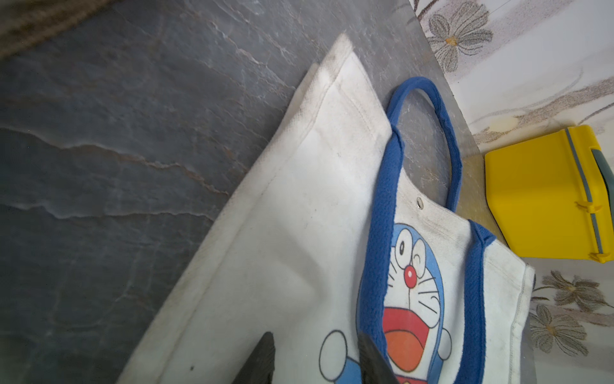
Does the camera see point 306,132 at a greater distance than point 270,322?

yes

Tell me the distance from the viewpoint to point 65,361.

approx. 62 mm

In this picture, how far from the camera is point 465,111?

approx. 401 mm

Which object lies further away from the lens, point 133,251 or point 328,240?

point 328,240

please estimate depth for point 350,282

approx. 120 mm

